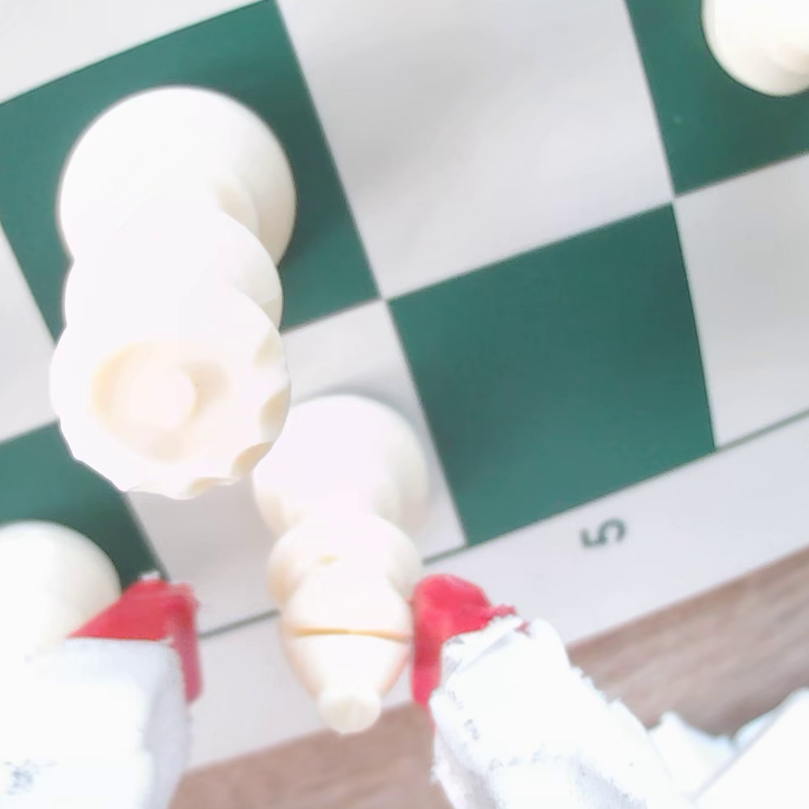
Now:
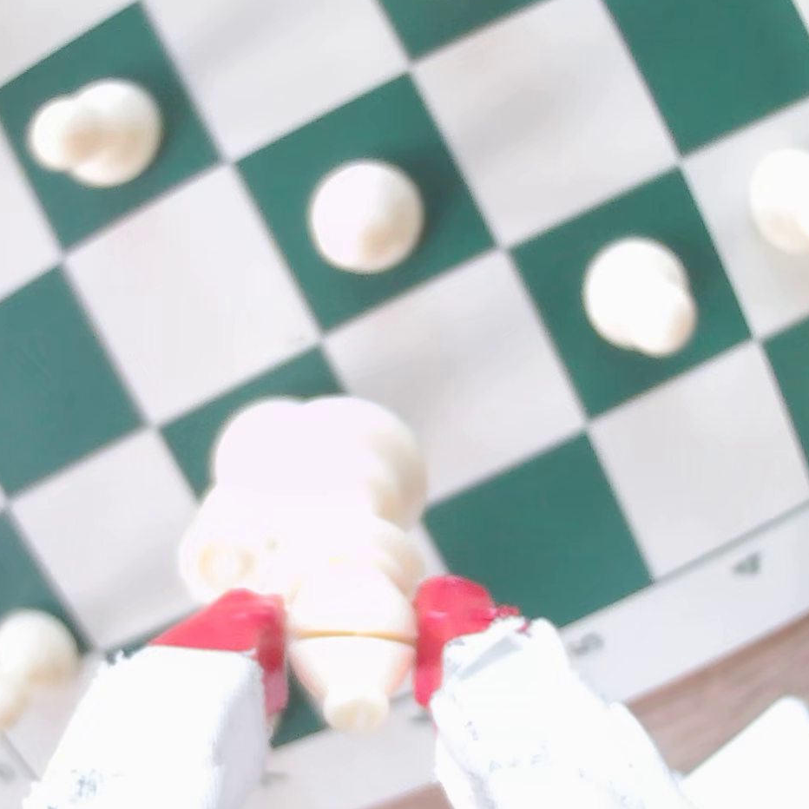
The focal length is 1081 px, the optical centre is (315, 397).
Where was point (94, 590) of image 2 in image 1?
out of view
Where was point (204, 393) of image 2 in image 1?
[54, 75]
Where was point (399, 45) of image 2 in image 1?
out of view
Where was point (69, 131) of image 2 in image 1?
out of view
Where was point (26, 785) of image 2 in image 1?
out of view
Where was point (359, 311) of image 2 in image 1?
out of view
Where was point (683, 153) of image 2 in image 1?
out of view
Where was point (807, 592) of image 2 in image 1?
out of view
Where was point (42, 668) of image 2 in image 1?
out of view
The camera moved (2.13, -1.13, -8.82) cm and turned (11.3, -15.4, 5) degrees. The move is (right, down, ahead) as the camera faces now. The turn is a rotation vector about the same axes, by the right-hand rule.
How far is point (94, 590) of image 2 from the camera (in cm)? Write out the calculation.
Same point in image 1: out of view, so can't triangulate
Estimated depth ≈ 21.4 cm
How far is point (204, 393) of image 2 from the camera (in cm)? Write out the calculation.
Same point in image 1: (54, 75)
Lens distortion: too large to triangulate
Estimated depth ≈ 20.1 cm
